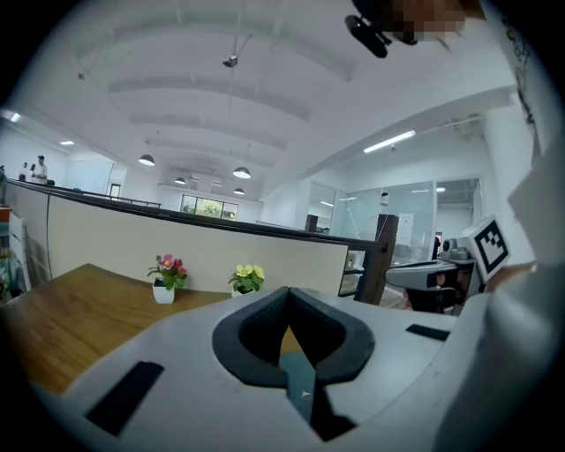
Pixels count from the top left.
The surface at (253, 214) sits 5.1 metres from the camera.
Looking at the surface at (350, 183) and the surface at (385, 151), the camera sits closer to the surface at (385, 151).
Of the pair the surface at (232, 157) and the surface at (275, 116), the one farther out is the surface at (232, 157).
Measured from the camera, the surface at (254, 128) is 3.2 metres away.
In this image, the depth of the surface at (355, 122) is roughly 1.4 metres.
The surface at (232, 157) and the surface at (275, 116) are 2.3 metres apart.
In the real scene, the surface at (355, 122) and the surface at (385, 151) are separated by 1.9 metres, point to point.
